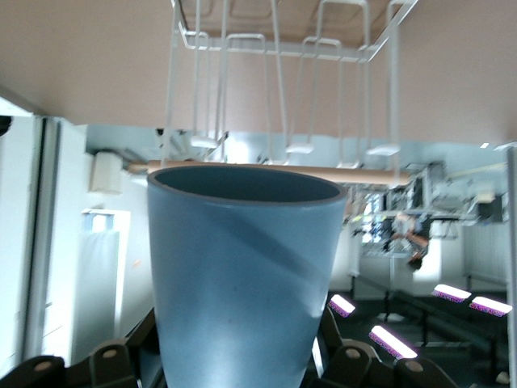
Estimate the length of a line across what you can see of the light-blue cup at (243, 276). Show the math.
Physical size ≈ 5.9 cm
Edge pixels: (153, 276), (329, 276)
Size in the image = 329 − 153 = 176 px
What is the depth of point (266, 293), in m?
0.09
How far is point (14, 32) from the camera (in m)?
0.37
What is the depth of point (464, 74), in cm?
44.3
